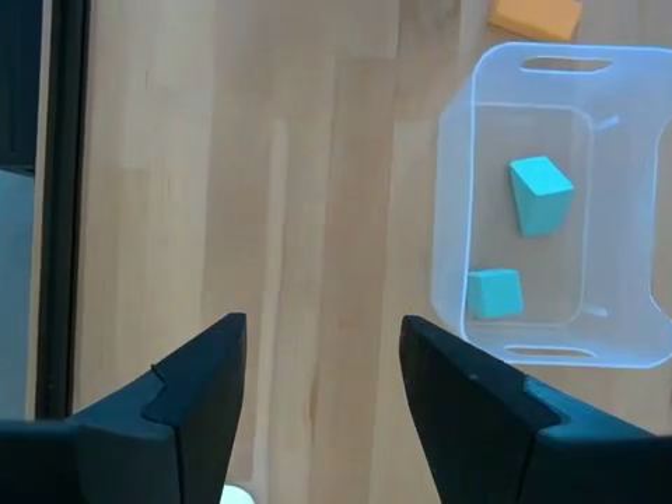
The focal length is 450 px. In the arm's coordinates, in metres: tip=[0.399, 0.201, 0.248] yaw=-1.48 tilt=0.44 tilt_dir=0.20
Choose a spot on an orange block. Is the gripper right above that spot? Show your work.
Orange block: at (552, 27)
Spot straight below the gripper: (315, 311)
Error right in the image ≈ 0.183 m
Error up in the image ≈ 0.215 m
Image right, in the arm's axes = (cos(yaw), sin(yaw)) = (cos(-1.48), sin(-1.48)) = (0.091, -0.996)
Image up, in the arm's axes = (-sin(yaw), cos(yaw)) = (0.996, 0.091)
Move = error right × image right + error up × image up = 0.183 × (0.091, -0.996) + 0.215 × (0.996, 0.091) = (0.231, -0.163) m
New position = tip + move = (0.399, 0.201) + (0.231, -0.163) = (0.630, 0.038) m
Length of the move = √(0.231² + (-0.163)²) = 0.283 m
Lined up (within 0.02 m)? 0.283 ≥ 0.02, so no
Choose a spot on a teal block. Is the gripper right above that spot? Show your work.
Teal block: at (542, 186)
Spot straight below the gripper: (315, 311)
Error right in the image ≈ 0.166 m
Error up in the image ≈ 0.090 m
Image right, in the arm's axes = (cos(yaw), sin(yaw)) = (cos(-1.48), sin(-1.48)) = (0.091, -0.996)
Image up, in the arm's axes = (-sin(yaw), cos(yaw)) = (0.996, 0.091)
Move = error right × image right + error up × image up = 0.166 × (0.091, -0.996) + 0.090 × (0.996, 0.091) = (0.105, -0.157) m
New position = tip + move = (0.399, 0.201) + (0.105, -0.157) = (0.504, 0.044) m
Length of the move = √(0.105² + (-0.157)²) = 0.189 m
Lined up (within 0.02 m)? 0.189 ≥ 0.02, so no
